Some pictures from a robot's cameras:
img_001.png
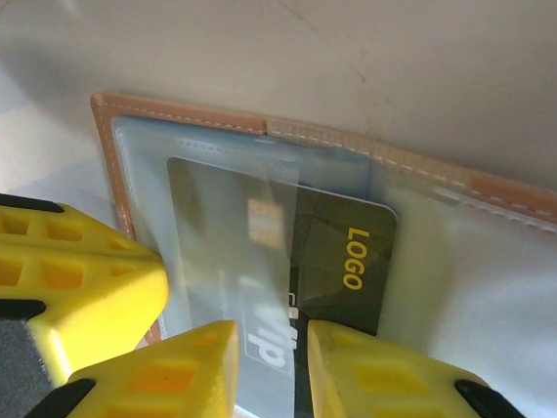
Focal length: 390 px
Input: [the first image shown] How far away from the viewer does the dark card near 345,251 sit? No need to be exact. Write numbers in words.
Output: Eighty-one millimetres.
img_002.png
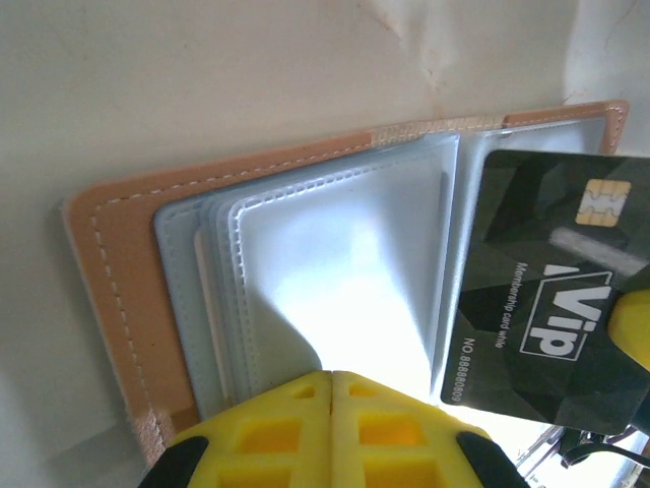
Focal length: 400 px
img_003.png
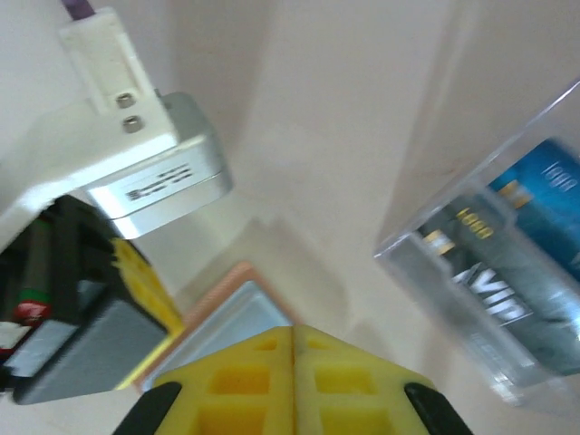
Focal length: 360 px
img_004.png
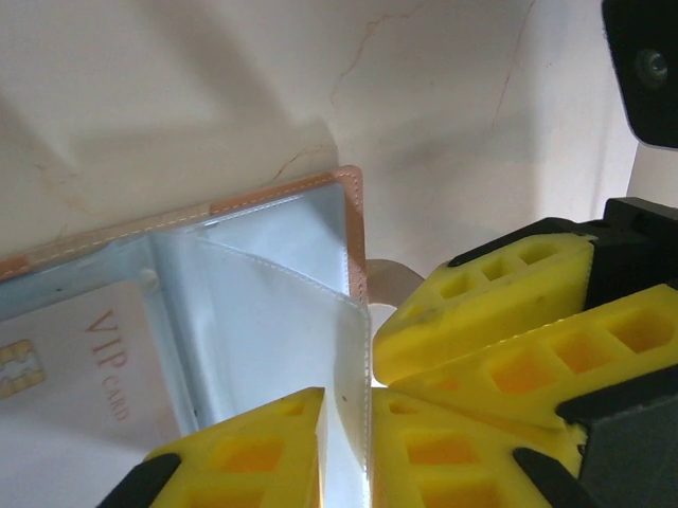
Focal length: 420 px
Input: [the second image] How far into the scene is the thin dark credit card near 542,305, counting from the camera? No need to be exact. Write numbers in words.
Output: One hundred five millimetres.
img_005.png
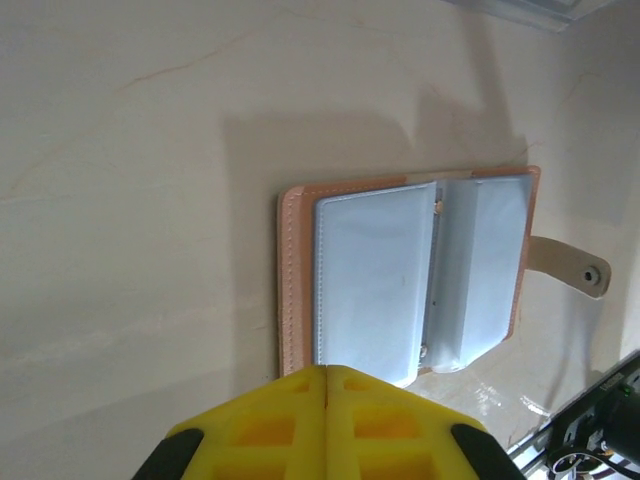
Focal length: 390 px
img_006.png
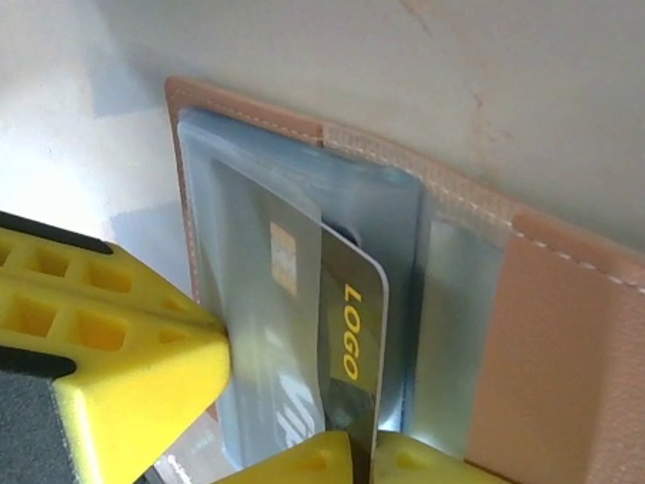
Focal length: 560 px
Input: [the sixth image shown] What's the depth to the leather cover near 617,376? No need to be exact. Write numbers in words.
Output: Sixty-two millimetres.
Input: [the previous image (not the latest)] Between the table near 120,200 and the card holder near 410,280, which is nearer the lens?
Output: The table.
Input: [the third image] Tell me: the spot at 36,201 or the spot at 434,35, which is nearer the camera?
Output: The spot at 36,201.
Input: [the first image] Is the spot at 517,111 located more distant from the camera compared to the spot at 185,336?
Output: No.
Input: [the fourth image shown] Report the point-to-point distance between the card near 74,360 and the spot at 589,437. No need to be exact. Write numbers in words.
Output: One hundred six millimetres.
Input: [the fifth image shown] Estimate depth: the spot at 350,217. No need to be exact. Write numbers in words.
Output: One hundred forty-two millimetres.
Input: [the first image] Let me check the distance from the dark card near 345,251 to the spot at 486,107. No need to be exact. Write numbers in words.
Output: Thirty-seven millimetres.
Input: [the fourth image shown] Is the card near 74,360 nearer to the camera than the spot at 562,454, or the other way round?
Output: The spot at 562,454.
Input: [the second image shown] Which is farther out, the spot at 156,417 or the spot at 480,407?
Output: The spot at 480,407.
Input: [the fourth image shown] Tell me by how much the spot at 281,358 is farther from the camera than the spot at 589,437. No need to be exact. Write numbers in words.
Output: Sixty-seven millimetres.
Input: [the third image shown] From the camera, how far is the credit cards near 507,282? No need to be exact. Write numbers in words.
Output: One hundred fifty-two millimetres.
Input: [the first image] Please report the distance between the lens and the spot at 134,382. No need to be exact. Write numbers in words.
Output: Sixty-six millimetres.
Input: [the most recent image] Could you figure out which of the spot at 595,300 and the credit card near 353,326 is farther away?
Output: The credit card near 353,326.
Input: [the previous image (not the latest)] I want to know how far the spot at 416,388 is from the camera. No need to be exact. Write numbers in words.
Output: Two hundred seven millimetres.
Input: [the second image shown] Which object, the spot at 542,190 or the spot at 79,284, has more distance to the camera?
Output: The spot at 542,190.
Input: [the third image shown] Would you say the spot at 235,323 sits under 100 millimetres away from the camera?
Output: No.
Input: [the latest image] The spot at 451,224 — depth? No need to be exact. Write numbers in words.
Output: Seventy-eight millimetres.
